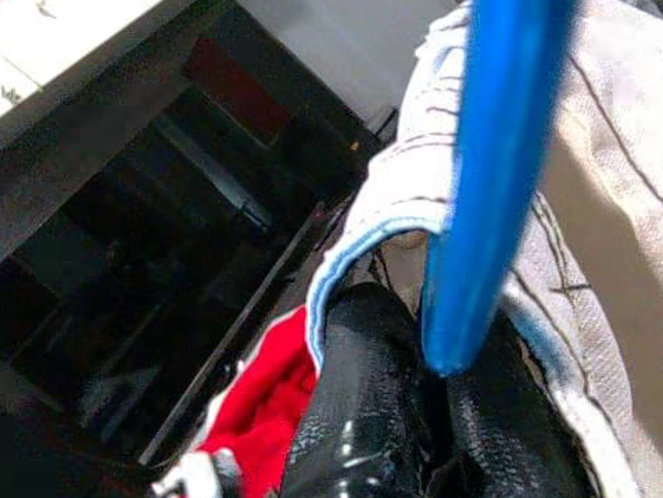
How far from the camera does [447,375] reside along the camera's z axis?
0.221ft

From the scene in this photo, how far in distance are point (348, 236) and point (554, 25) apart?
44 mm

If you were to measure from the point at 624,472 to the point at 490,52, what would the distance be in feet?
0.162

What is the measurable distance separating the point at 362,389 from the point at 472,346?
0.046 feet

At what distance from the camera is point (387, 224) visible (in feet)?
0.256

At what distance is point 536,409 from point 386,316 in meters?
0.023

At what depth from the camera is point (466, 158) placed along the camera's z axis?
0.064 m

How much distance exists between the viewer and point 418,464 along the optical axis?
0.059 m

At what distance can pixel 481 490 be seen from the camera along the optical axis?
5.8 centimetres

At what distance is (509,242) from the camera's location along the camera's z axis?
64 millimetres

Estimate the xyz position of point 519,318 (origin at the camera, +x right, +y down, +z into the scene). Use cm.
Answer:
(2.4, 0.9, 7.0)

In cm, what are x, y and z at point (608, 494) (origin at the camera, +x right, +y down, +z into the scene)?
(3.1, 2.7, 5.9)

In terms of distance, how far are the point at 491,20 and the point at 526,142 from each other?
0.043 feet

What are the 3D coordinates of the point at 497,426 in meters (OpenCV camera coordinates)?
(0.018, 0.020, 0.060)

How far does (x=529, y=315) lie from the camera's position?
0.231 ft

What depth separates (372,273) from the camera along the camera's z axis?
97 mm

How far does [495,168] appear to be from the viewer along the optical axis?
0.061m
